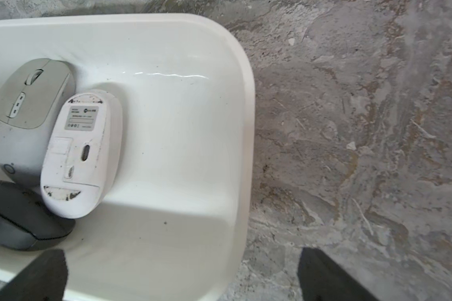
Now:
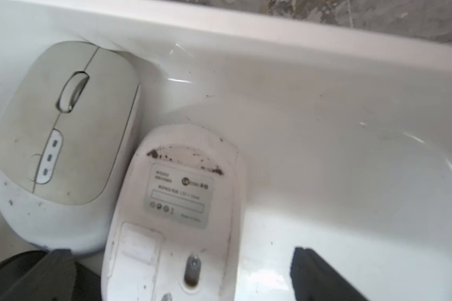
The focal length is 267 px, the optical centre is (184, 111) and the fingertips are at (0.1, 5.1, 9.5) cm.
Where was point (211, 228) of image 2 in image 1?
[95, 128]
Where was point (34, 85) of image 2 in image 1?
[15, 77]
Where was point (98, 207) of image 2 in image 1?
[42, 133]
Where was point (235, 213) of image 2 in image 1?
[107, 119]
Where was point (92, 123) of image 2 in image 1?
[41, 88]
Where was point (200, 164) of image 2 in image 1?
[92, 100]
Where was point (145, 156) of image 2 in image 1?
[67, 103]
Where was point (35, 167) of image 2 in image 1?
[10, 109]
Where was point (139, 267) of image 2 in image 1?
[59, 157]
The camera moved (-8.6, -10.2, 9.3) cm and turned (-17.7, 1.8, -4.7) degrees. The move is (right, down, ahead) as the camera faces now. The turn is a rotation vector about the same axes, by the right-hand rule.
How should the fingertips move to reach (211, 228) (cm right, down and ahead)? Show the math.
Same point in image 1: (95, 128)
Lens distortion: small
Without the rotation = (95, 128) rotated by (17.7, -1.8, 4.7) degrees = (85, 36)
Disparity in y = 36 - 228 = -192 px
Pixels from centre = 36 - 111 = -75 px
Depth = (focal length * move down - pixels from centre * move ahead) / disparity = (267 * (-10.2) - (-75) * 9.3) / (-192) = (-2723.4 - (-697.5)) / (-192) = -2025.9 / (-192) = 10.6 cm
Right of the camera ~ 1.1 cm
Down from the camera ~ 4.3 cm
From the fingertips = (right, down, depth) - fingertips = (1.1, 4.3, 10.6) - (0.1, 5.1, 9.5) = (1.0, -0.8, 1.1) cm
If I closed now, would that point be between the fingertips? maybe
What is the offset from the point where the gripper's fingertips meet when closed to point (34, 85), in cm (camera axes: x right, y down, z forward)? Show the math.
Same point in image 1: (15, 77)
Lens distortion: small
Without the rotation = (15, 77) rotated by (17.7, -1.8, 4.7) degrees = (-8, -32)
Disparity in y = -32 - 85 = -117 px
Pixels from centre = -32 - 111 = -143 px
Depth = (focal length * move down - pixels from centre * move ahead) / disparity = (267 * (-10.2) - (-143) * 9.3) / (-117) = (-2723.4 - (-1329.9)) / (-117) = -1393.5 / (-117) = 11.9 cm
Right of the camera = (x - centre x) * depth / focal length = (34 - 184) * 11.9 / 267 = -6.7 cm
Down from the camera = (y - centre y) * depth / focal length = (85 - 111) * 11.9 / 267 = -1.2 cm
From the fingertips = (right, down, depth) - fingertips = (-6.7, -1.2, 11.9) - (0.1, 5.1, 9.5) = (-6.8, -6.3, 2.4) cm
If I closed now, would that point be between the fingertips? no
